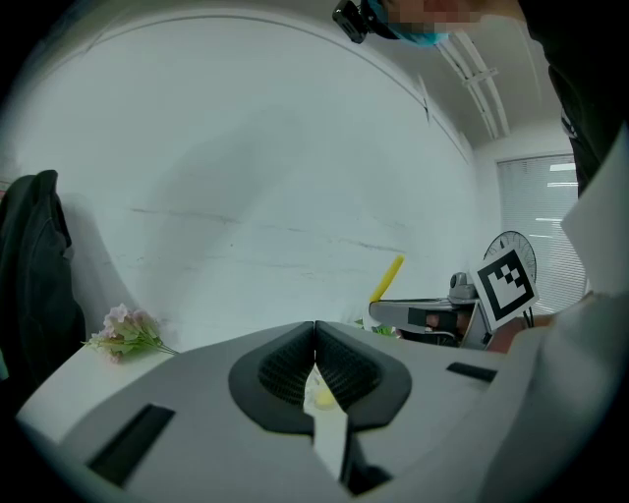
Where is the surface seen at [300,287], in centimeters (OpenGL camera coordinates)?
(-5.0, -12.0, -47.1)

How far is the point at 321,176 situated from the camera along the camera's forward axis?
463mm

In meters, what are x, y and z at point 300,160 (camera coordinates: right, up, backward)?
(-0.049, 0.287, -0.430)

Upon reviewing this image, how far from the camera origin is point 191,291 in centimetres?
34.6

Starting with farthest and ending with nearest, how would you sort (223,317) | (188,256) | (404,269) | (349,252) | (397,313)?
1. (404,269)
2. (349,252)
3. (223,317)
4. (188,256)
5. (397,313)

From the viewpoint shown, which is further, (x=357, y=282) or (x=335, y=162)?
(x=357, y=282)

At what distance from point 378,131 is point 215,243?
79.7 cm

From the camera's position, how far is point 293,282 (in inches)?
18.13

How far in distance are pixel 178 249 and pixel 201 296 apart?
15.0 cm

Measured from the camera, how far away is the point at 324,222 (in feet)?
1.58

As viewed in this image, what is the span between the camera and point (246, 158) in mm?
369

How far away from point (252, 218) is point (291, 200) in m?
0.13

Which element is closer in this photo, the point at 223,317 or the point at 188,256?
the point at 188,256

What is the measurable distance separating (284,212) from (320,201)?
4.95 inches

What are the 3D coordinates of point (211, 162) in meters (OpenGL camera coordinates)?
(-0.294, 0.250, -0.334)

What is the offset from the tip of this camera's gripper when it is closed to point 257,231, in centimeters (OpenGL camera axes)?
(-17.3, 10.8, -29.6)

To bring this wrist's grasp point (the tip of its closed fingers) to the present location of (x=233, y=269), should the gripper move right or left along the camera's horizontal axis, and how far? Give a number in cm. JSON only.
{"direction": "left", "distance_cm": 24.2}

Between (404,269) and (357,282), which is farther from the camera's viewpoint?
(404,269)

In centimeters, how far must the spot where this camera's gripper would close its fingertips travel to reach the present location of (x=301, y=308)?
40.0

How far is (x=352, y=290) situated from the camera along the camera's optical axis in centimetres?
55.3

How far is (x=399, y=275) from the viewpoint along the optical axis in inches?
25.91

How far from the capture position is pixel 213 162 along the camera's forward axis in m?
0.34

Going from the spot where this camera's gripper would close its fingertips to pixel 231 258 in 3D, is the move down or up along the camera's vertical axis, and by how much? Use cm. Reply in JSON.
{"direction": "up", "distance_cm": 3.0}

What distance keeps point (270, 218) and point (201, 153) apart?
0.28 metres

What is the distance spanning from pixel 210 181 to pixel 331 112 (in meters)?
0.51

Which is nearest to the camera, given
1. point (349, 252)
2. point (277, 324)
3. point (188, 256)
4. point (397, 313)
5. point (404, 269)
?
point (397, 313)

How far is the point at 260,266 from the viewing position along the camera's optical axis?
41.9 cm
